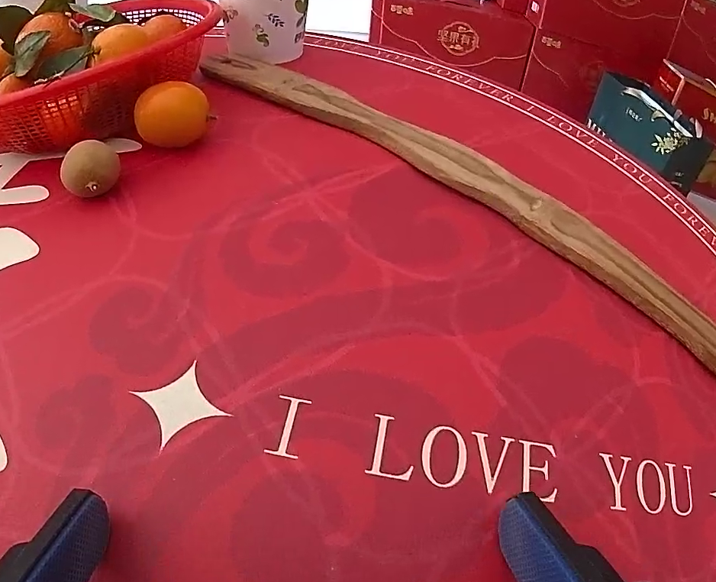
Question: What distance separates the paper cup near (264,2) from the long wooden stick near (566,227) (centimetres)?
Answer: 21.8 cm

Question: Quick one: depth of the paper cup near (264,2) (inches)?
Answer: 9.9 in

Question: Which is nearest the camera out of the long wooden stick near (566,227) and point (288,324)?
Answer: Point (288,324)

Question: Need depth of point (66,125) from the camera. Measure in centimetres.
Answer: 18.6 cm

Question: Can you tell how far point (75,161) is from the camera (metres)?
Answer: 0.167 m

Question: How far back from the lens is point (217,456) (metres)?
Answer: 0.114 m

